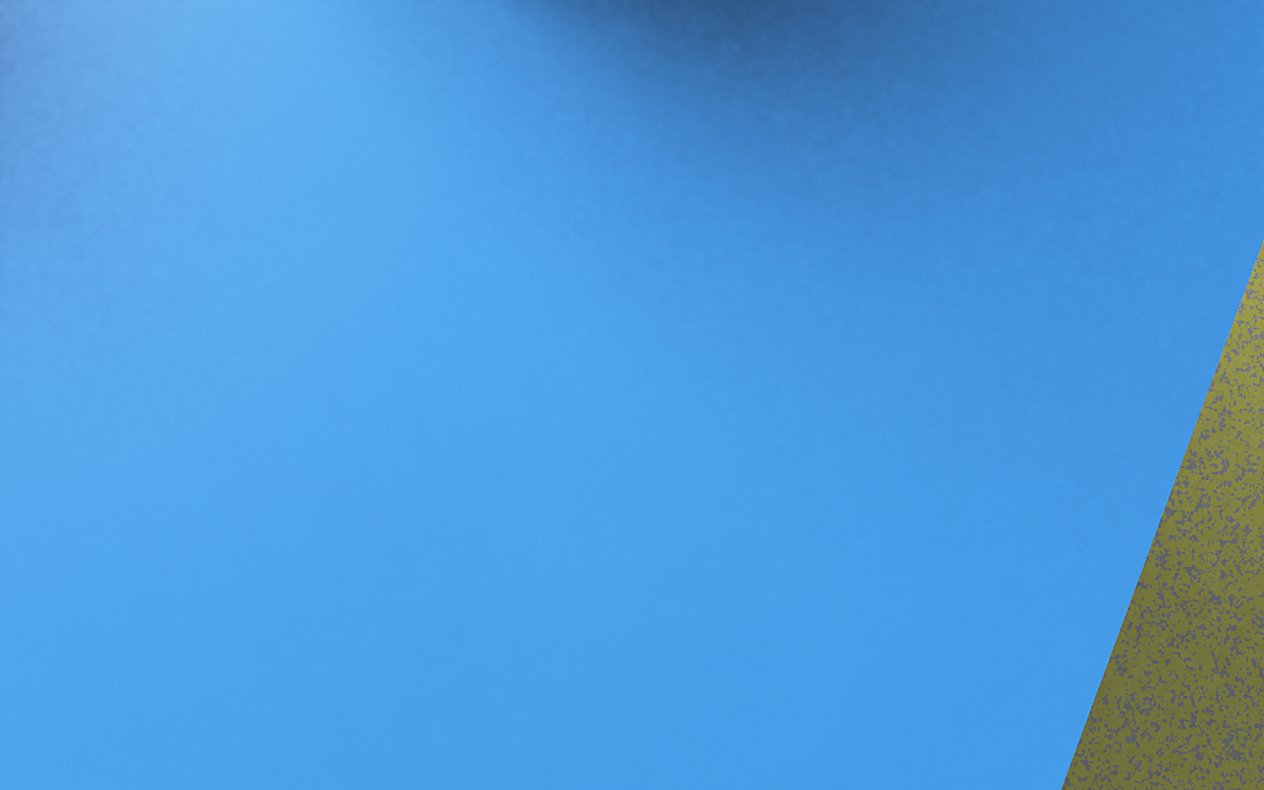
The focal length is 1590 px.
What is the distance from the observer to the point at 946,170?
0.729 ft

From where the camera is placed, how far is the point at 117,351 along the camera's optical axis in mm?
220

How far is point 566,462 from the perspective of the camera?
0.218m

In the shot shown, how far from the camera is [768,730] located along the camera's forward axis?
0.215 metres

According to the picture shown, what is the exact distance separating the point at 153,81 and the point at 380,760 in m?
0.100

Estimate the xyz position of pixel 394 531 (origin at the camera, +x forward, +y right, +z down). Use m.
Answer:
(0.218, -0.032, 0.019)

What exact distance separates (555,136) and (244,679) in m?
0.086

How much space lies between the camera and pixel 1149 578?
1.721 feet

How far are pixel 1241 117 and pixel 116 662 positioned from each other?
173 millimetres

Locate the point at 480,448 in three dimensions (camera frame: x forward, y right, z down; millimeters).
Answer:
(219, -21, 7)

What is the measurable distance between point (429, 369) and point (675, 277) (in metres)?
0.036

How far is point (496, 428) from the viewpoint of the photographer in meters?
0.219

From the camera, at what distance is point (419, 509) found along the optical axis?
0.715ft

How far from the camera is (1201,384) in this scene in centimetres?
21.9

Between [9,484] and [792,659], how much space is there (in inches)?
4.32

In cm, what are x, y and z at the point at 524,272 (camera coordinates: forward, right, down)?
(22.1, -1.5, -1.7)

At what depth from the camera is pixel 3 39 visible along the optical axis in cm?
22.5

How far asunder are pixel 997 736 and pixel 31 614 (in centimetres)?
13.2
